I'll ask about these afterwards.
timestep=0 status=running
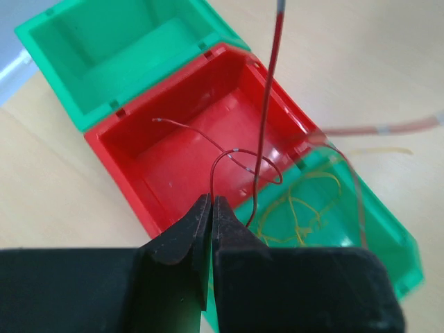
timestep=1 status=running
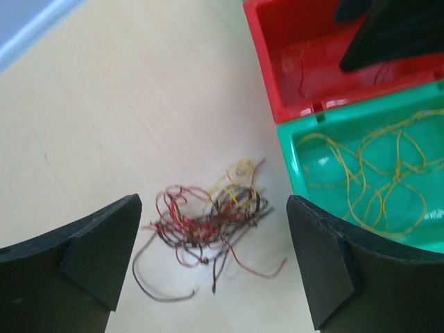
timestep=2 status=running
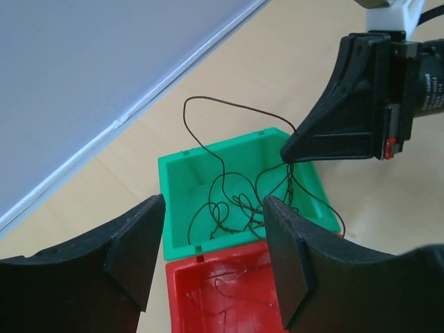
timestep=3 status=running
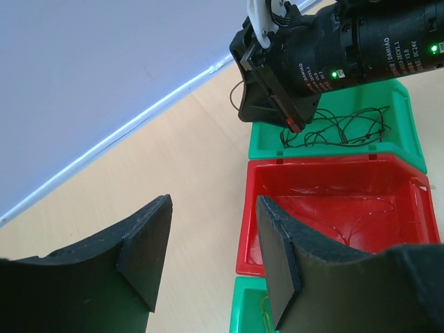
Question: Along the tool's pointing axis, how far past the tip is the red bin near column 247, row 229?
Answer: 43 mm.

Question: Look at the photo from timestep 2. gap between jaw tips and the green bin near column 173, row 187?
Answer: 173 mm.

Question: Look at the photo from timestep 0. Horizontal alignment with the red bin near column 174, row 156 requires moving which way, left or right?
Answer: Left.

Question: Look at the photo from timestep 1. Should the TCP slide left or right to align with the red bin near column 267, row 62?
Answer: Right.

